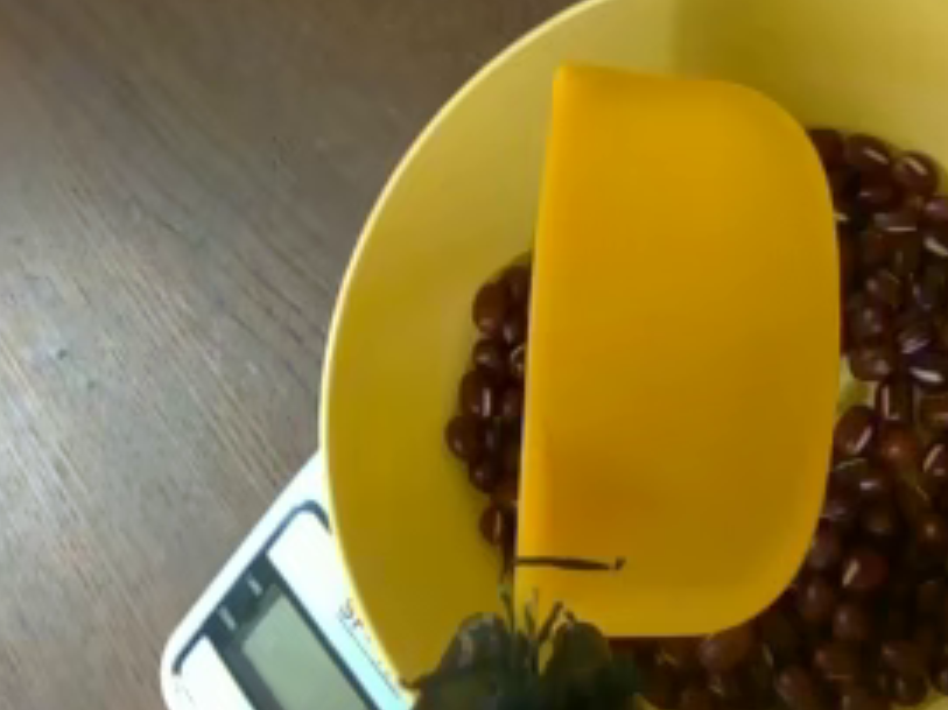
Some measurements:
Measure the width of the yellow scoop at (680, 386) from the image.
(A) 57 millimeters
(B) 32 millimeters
(B) 32 millimeters
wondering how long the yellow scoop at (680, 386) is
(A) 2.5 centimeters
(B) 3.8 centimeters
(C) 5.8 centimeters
(C) 5.8 centimeters
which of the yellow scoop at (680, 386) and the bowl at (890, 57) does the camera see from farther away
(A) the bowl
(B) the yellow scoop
(A) the bowl
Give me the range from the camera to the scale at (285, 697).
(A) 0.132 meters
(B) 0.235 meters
(B) 0.235 meters
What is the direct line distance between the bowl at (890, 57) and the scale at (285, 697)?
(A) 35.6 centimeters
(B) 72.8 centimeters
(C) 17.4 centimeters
(C) 17.4 centimeters
